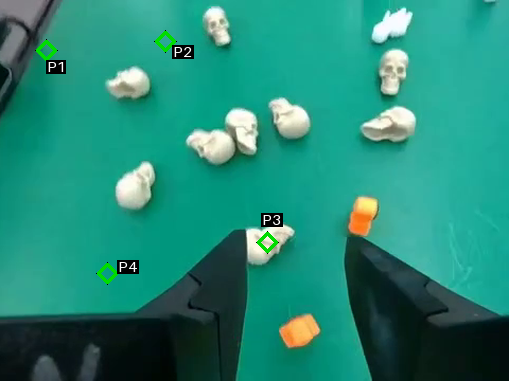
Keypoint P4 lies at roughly 22.0 cm from the camera.
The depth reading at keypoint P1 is 31.6 cm.
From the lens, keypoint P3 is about 19.8 cm away.
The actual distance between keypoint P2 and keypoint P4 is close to 19.8 cm.
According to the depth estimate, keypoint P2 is 29.8 cm from the camera.
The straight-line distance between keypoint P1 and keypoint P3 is 27.8 cm.
